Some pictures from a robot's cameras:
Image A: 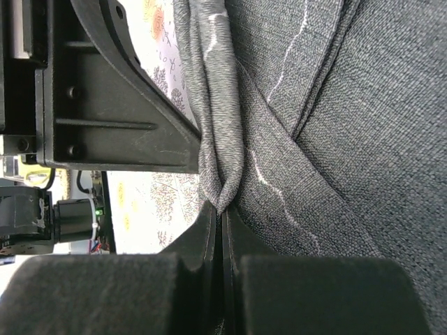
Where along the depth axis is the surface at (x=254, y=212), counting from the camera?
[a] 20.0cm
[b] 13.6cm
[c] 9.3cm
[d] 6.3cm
b
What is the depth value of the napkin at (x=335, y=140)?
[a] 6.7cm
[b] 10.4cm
b
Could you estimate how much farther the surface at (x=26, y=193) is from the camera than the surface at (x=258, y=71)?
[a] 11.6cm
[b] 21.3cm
b
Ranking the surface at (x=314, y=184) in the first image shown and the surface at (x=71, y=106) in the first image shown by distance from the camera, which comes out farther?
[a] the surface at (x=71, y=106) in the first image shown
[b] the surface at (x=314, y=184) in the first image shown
a
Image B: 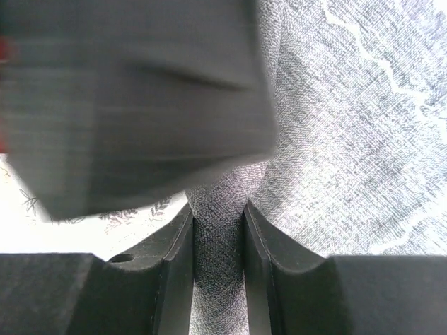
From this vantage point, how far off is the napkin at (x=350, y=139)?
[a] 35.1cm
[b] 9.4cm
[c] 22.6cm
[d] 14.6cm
d
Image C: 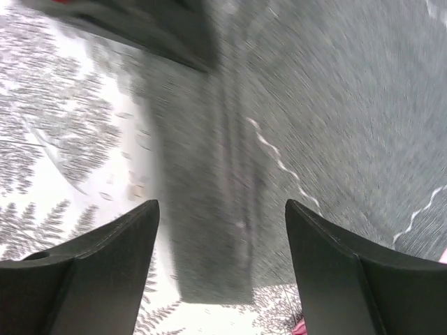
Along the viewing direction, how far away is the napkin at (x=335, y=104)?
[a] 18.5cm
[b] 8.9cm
a
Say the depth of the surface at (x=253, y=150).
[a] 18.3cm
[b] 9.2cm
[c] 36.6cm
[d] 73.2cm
a
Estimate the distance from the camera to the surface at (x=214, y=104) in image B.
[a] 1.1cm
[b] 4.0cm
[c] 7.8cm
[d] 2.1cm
c
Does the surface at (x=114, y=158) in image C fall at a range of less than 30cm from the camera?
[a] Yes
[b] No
a
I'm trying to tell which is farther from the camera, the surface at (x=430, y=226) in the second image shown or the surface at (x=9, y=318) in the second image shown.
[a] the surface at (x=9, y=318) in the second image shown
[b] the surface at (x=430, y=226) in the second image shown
b
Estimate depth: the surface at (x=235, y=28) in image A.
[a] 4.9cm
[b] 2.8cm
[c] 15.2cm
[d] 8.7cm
c
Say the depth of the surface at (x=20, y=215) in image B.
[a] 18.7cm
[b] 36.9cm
a
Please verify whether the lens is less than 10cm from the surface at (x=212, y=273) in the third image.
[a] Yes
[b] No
b
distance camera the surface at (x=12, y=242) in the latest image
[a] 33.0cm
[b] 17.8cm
b
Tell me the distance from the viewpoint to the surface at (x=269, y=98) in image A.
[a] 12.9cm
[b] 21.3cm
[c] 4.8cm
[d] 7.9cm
a
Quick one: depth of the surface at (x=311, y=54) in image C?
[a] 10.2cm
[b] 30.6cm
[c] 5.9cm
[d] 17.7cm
d
